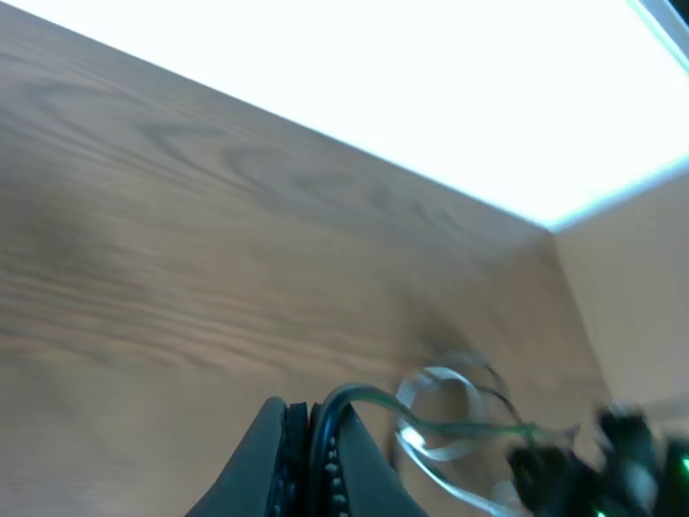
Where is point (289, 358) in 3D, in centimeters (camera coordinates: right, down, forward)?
(-5.7, 10.2, 47.5)

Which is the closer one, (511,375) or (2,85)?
(2,85)

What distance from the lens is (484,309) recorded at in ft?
2.49

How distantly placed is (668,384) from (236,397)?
80.4 centimetres

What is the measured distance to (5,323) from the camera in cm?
32.2

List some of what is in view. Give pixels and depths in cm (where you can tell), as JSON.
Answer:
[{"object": "white coil", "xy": [448, 388], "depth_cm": 61.9}, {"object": "black cable", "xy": [348, 397]}]

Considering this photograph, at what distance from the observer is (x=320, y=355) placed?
0.50 m

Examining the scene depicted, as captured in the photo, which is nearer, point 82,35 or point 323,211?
point 82,35

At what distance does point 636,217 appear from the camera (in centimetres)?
94.2

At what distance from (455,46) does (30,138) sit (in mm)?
484

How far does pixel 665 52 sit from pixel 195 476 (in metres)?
0.78

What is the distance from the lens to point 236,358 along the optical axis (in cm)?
43.5

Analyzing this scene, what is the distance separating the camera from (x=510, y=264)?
0.88 m

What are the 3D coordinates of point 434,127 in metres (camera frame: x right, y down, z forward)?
(0.133, -0.197, 0.712)

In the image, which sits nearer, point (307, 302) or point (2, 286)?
point (2, 286)

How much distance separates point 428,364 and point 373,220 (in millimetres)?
210

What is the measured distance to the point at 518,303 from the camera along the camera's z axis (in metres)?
0.84

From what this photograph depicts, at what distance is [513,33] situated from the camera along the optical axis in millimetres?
587
